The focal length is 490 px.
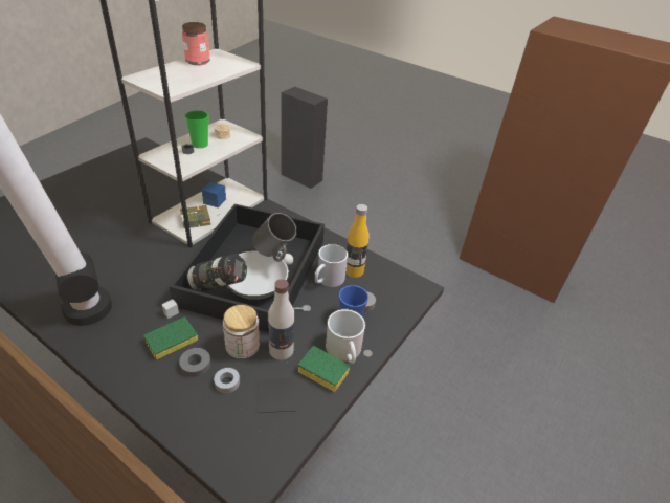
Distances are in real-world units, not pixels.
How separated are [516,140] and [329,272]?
1.509 m

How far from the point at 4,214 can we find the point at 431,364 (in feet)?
6.069

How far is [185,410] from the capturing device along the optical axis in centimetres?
107.9

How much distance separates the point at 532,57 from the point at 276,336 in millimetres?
1800

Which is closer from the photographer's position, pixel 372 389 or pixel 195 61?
pixel 195 61

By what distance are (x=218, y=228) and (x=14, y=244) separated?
1.986 ft

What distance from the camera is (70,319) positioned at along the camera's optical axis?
4.000 ft

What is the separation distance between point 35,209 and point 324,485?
4.739 feet

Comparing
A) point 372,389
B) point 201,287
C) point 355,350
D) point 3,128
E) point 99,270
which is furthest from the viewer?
point 372,389

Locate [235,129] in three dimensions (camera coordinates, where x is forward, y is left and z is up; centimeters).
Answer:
(158.6, 32.5, 39.7)

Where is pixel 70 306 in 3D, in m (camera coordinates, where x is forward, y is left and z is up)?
(1.236, 0.670, -0.139)

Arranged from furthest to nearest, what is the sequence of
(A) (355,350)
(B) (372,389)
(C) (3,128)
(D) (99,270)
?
(B) (372,389) → (D) (99,270) → (A) (355,350) → (C) (3,128)

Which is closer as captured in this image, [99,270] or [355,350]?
[355,350]

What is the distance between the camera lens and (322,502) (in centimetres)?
184.1

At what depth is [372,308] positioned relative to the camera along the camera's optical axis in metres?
1.345

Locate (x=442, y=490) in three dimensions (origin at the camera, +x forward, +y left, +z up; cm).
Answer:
(190.6, -41.9, -93.4)

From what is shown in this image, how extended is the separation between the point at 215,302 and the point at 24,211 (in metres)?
0.463

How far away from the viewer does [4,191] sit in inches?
38.65

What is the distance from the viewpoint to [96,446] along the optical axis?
37.56 inches

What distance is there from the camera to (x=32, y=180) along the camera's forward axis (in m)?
0.998

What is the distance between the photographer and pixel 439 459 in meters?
2.003

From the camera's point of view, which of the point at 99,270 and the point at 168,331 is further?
the point at 99,270

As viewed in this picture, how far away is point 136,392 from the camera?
1.104 metres
